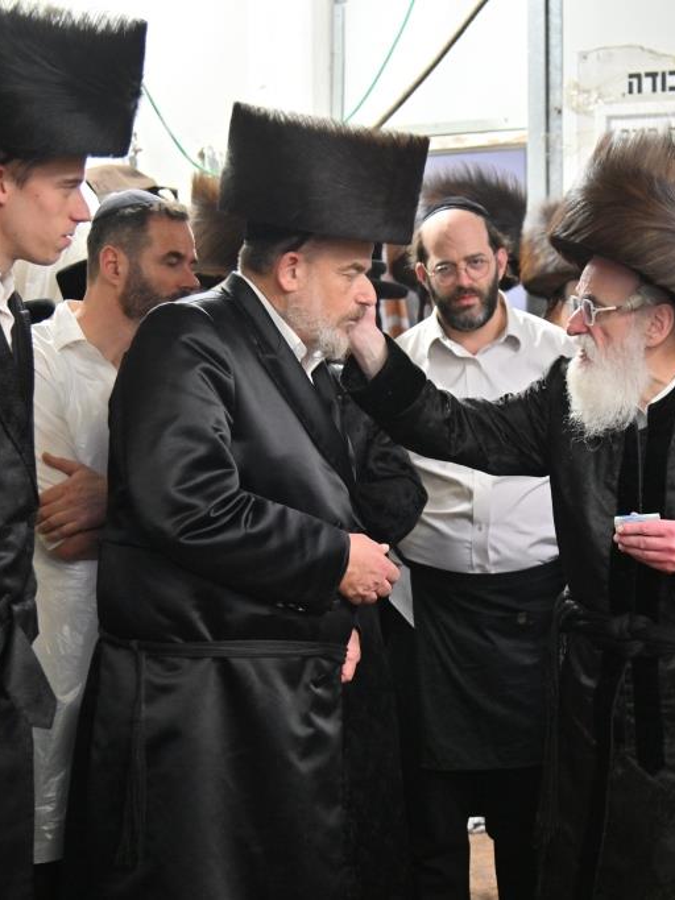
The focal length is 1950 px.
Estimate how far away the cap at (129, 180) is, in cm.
470.0
